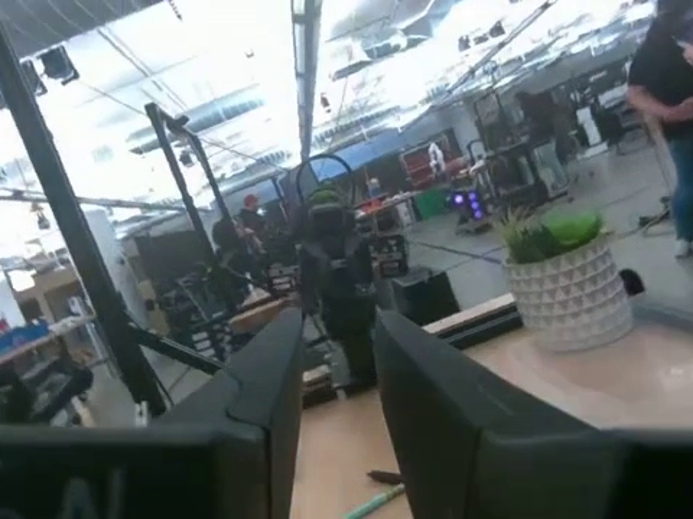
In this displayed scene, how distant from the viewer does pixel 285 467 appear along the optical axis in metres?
0.07

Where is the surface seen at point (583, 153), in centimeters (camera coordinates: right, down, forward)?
(233.7, -105.5, 485.8)

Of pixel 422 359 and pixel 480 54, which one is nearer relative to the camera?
pixel 422 359

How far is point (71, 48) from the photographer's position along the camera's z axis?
3078mm

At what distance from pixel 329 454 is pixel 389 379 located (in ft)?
1.73

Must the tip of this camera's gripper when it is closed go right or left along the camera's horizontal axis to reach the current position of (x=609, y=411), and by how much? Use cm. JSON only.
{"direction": "right", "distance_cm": 24.7}

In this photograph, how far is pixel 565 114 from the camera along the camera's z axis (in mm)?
4859

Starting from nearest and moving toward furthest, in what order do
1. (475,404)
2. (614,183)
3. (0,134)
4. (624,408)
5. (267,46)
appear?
(475,404)
(624,408)
(0,134)
(267,46)
(614,183)

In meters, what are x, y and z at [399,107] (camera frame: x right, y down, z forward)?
(0.534, -1.594, 4.945)

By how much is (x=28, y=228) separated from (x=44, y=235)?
152 mm

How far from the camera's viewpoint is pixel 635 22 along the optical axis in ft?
15.65

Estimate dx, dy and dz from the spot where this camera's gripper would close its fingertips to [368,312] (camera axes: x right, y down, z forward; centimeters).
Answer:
(3.3, 6.5, 63.9)

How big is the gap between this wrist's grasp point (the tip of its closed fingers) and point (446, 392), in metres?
0.04

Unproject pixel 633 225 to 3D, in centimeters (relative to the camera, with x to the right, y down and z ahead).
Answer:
(220.6, -26.4, 383.2)

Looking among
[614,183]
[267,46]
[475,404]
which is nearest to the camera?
[475,404]

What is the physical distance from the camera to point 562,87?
15.955 feet

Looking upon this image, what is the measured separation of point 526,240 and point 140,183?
4.26 m

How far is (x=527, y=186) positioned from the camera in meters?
4.86

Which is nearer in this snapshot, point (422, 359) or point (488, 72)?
point (422, 359)

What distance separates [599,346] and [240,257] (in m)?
1.57

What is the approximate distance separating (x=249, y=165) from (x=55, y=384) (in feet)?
13.96

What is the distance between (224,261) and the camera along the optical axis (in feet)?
6.38

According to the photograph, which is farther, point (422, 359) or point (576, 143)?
point (576, 143)

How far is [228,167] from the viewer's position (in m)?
4.71

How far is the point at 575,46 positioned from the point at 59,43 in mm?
4639

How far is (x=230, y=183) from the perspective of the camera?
465.2cm

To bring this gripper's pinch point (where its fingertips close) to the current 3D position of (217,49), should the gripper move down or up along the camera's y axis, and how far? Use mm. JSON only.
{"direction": "up", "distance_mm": 1799}
